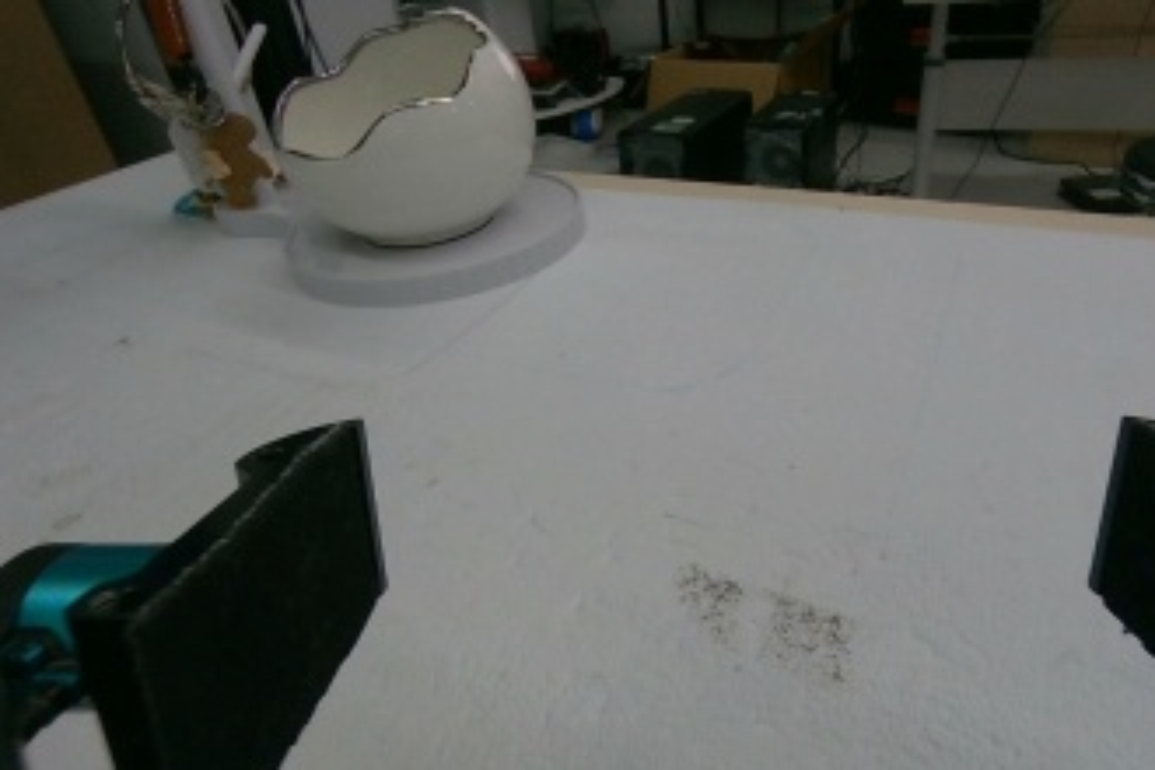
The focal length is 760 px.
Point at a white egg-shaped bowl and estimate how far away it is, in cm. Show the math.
Pixel: (404, 131)
Opposite edges: (288, 173), (529, 98)
Size in the image = sqrt((529 - 288)**2 + (173 - 98)**2) = 252 px
True size ~ 12.3 cm
Distance = focal length * true size / size in the image = 760 * 12.3 / 252 = 37.1 cm
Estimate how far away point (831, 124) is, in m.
1.801
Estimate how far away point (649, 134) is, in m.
1.633
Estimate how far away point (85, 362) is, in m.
0.358
